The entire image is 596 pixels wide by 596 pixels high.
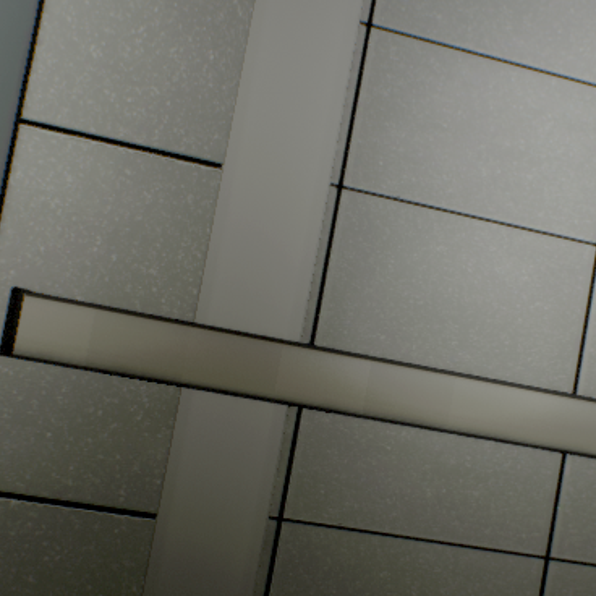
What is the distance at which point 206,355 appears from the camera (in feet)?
4.79

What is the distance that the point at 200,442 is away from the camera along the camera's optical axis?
56.6 inches

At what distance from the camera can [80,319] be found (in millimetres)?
1485

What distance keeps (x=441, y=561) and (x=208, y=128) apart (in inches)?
55.9

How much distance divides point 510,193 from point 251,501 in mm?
1187

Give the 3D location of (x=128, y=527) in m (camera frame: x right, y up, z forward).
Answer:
(-0.46, -0.64, 1.43)

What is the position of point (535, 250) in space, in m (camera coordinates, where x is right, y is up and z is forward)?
(0.73, 0.14, 1.54)

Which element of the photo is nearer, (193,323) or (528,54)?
(193,323)

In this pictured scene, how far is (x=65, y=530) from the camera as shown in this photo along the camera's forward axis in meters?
1.44

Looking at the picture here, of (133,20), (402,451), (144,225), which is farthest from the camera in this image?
(133,20)

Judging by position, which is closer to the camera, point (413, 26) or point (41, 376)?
point (41, 376)

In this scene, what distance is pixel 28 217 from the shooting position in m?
1.59

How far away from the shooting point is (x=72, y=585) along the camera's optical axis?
1.41 metres

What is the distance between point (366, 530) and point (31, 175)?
1.35 meters

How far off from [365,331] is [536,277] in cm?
55

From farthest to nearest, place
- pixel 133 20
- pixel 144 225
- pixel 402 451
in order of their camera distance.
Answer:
1. pixel 133 20
2. pixel 144 225
3. pixel 402 451

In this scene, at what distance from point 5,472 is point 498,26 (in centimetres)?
191

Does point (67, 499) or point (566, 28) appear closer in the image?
point (67, 499)

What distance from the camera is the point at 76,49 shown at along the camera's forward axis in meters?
1.67

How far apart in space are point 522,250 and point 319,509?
0.98 metres

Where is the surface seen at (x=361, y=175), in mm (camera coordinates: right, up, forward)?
(198, 345, 1586)

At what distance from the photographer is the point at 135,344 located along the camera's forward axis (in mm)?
1469

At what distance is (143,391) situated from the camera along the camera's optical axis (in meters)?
1.50
